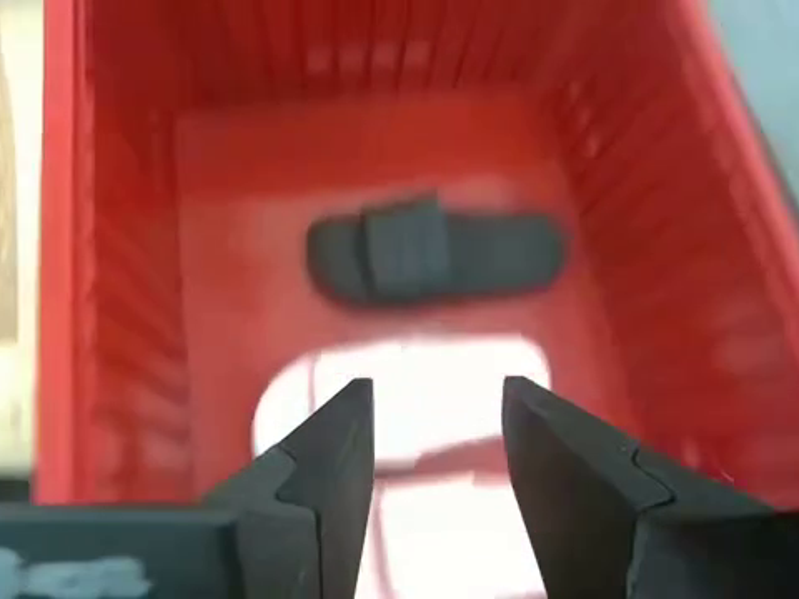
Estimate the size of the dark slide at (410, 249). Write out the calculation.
Actual size ~ 24.3 cm
Edges: (307, 261), (561, 233)
Size in the image = sqrt((561 - 307)**2 + (261 - 233)**2) = 256 px
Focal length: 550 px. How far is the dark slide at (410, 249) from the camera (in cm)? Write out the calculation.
Distance = focal length * actual size / size in the image = 550 * 24.3 / 256 = 52.2 cm
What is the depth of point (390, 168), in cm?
56.0
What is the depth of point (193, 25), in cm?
45.4
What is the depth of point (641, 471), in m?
0.067
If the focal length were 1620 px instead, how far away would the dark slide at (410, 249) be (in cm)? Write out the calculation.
Distance = focal length * actual size / size in the image = 1620 * 24.3 / 256 = 153.8 cm
